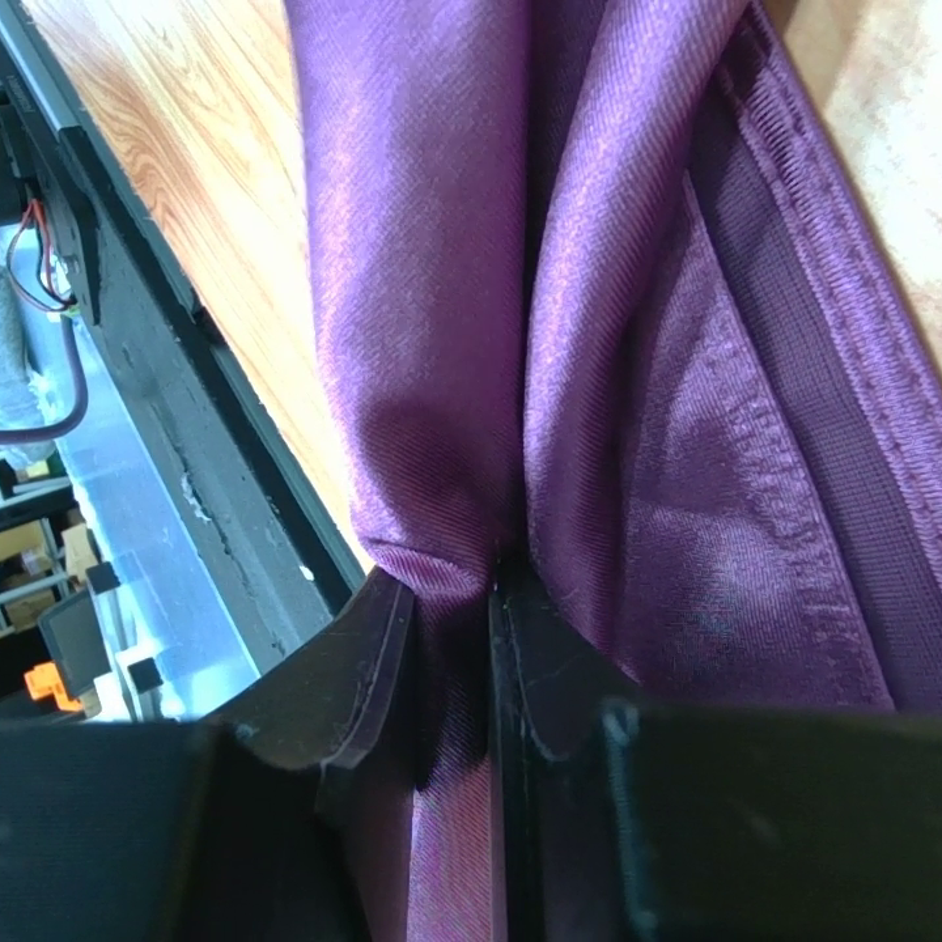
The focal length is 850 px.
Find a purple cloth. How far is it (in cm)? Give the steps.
Pixel: (633, 383)
Edges: (353, 474), (937, 381)
Span in the image = sqrt((937 - 353)^2 + (474 - 381)^2) = 591 px
Physical span ≈ 7.6 cm
Depth = focal length * physical span / span in the image = 850 * 7.6 / 591 = 10.9 cm
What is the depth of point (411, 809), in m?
0.13
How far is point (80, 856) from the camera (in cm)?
3.1
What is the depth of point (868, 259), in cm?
8.2
